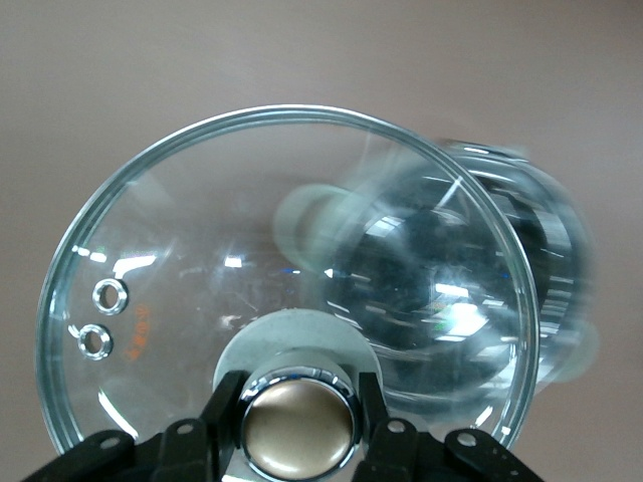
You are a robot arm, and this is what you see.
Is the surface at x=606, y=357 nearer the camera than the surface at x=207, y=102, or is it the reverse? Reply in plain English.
In the depth comparison of the surface at x=606, y=357 and the surface at x=207, y=102, the closer one is the surface at x=207, y=102.
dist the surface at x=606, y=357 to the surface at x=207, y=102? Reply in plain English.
Measured point to point, the surface at x=606, y=357 and the surface at x=207, y=102 are 0.575 metres apart.
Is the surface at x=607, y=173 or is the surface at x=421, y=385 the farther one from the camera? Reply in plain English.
As for the surface at x=607, y=173 and the surface at x=421, y=385, the farther away is the surface at x=607, y=173.
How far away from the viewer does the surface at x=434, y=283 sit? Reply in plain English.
The surface at x=434, y=283 is at a depth of 0.233 metres.
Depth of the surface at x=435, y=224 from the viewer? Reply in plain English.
From the viewpoint of this photo, the surface at x=435, y=224 is 0.225 metres away.
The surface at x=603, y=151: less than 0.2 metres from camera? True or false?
False
